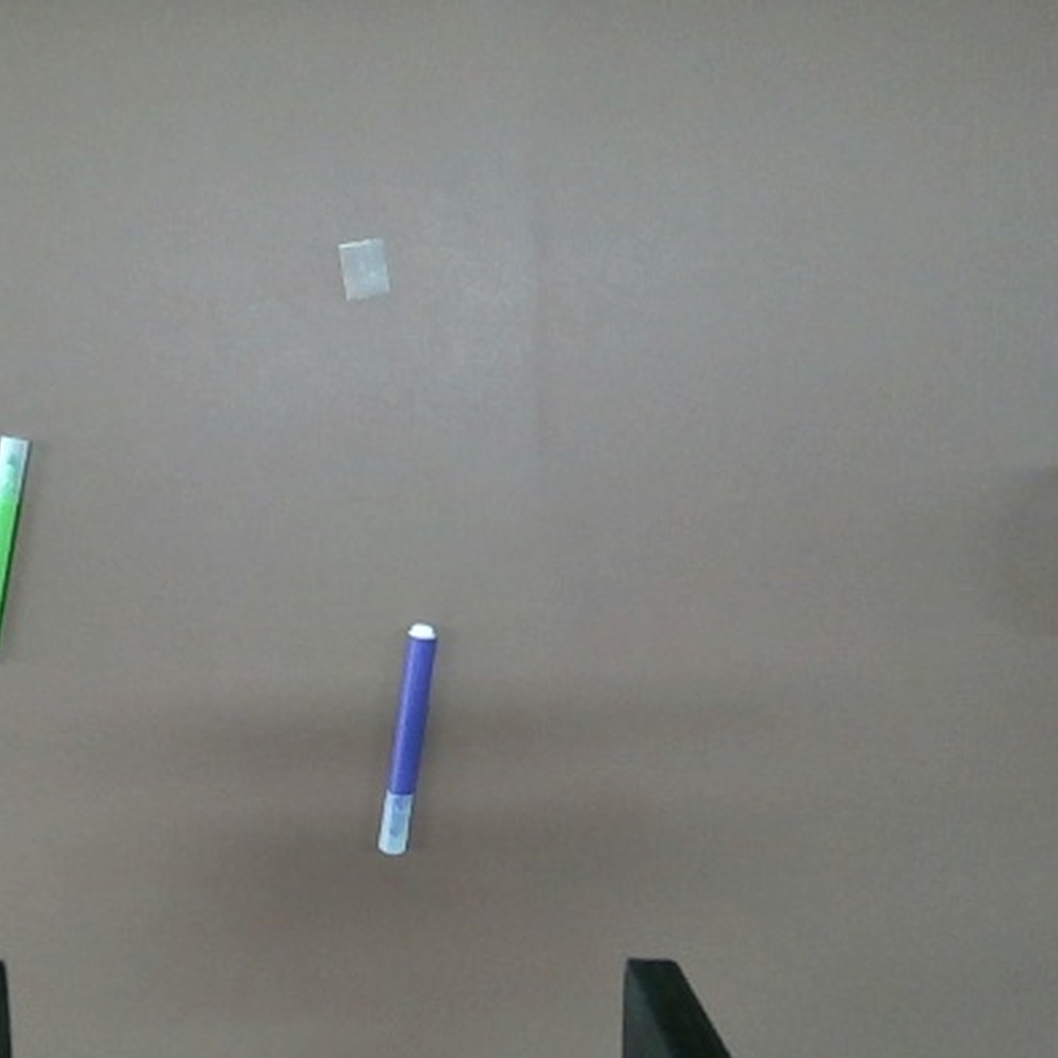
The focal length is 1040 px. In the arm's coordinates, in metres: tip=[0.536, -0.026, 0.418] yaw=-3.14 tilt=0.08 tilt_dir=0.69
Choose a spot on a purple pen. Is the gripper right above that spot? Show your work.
Purple pen: at (409, 737)
Going straight down, the gripper lands at: (414, 598)
Gap right in the image ≈ -0.003 m
Gap up in the image ≈ -0.075 m
Image right, in the arm's axes = (cos(yaw), sin(yaw)) = (cos(-3.14), sin(-3.14)) = (-1.000, -0.002)
Image up, in the arm's axes = (-sin(yaw), cos(yaw)) = (0.002, -1.000)
Move = gap right · image right + gap up · image up = -0.003 · (-1.000, -0.002) + (-0.075) · (0.002, -1.000) = (0.003, 0.075) m
Target = tip + move = (0.536, -0.026) + (0.003, 0.075) = (0.539, 0.049) m
Length of the move = √(0.003² + 0.075²) = 0.075 m
Lined up (within 0.02 m)? 0.075 ≥ 0.02, so no
